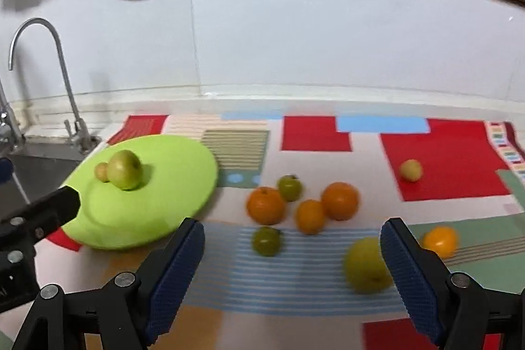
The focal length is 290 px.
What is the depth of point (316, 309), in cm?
21.0
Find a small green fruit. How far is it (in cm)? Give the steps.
Location: (266, 239)
Opposite edges: (252, 238), (281, 244)
Span in the image = sqrt((281 - 252)**2 + (244 - 238)**2) = 30 px
True span ~ 2.7 cm
Depth = focal length * true span / span in the image = 290 * 2.7 / 30 = 26.1 cm
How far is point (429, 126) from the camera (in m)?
0.45
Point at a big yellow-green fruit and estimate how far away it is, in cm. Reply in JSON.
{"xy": [364, 268], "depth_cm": 20.7}
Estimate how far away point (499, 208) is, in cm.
29.7
